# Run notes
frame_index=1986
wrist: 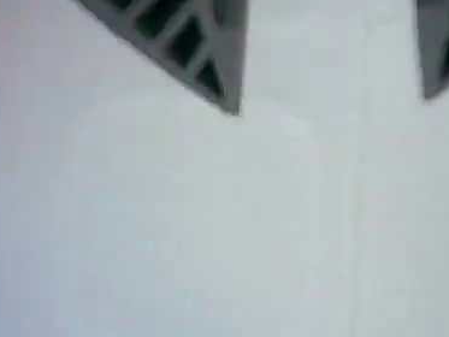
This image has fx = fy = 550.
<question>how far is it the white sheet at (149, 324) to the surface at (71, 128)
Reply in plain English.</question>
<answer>Close to 9.4 centimetres.</answer>
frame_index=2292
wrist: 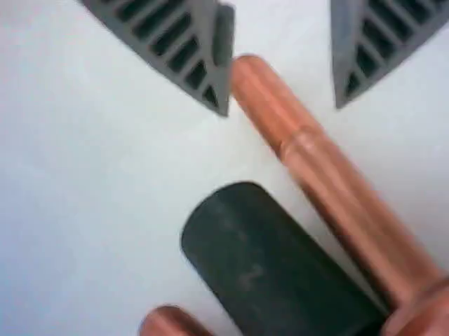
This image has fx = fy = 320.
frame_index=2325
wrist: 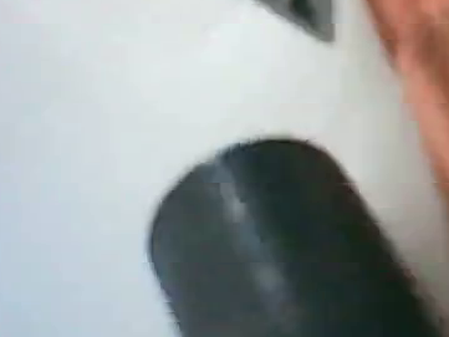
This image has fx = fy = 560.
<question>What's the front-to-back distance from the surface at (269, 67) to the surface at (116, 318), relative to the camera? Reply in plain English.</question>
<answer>Roughly 2.4 centimetres farther from the camera.</answer>
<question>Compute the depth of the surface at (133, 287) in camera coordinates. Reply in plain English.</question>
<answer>That's 12.8 centimetres.</answer>
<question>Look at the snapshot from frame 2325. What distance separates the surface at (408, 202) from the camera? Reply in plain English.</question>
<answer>I'd say 12.6 centimetres.</answer>
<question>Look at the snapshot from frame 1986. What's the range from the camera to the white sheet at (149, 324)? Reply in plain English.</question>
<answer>23.8 centimetres, roughly.</answer>
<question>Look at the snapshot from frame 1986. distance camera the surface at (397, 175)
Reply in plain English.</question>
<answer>Depth: 24.2 centimetres.</answer>
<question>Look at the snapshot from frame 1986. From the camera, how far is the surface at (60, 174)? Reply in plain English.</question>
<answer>Looks like 24.5 centimetres.</answer>
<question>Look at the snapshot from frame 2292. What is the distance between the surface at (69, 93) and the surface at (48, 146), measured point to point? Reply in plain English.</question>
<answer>approx 2.2 centimetres</answer>
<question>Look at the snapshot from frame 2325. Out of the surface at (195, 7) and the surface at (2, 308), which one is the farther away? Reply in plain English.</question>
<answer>Farther: the surface at (2, 308)</answer>
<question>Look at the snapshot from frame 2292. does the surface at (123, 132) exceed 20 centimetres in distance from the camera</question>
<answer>no</answer>
